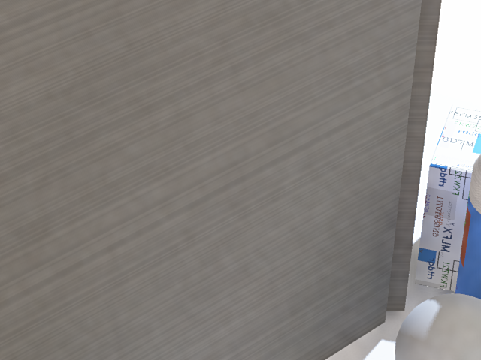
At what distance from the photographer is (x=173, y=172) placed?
76.7 cm

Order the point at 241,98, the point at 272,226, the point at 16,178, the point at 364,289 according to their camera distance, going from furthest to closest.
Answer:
the point at 364,289 → the point at 272,226 → the point at 241,98 → the point at 16,178

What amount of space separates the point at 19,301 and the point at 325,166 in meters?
0.181

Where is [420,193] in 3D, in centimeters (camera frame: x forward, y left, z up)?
(105.0, -10.2, -0.8)

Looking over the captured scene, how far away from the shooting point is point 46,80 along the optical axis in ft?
2.252

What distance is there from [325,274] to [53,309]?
18.3cm

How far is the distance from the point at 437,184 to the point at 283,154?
147 mm

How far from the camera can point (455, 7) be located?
1.240 meters

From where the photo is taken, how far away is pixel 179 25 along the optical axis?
72.9 cm

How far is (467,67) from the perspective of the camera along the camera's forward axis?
3.848 feet

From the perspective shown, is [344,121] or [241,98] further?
[344,121]

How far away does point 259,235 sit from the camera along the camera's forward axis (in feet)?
2.732

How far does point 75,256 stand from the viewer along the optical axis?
2.438ft

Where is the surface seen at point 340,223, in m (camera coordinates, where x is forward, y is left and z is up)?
(0.878, -0.047, -0.021)

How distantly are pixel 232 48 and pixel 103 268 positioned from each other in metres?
0.105

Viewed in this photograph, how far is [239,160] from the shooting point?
797mm

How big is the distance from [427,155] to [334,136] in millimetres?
251

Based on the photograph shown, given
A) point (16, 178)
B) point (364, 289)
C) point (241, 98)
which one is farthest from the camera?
point (364, 289)

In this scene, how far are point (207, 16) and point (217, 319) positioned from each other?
160 mm

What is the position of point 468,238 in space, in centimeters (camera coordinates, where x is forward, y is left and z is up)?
(89.8, -11.0, -2.8)

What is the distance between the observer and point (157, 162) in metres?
0.756

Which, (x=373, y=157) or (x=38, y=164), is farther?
(x=373, y=157)
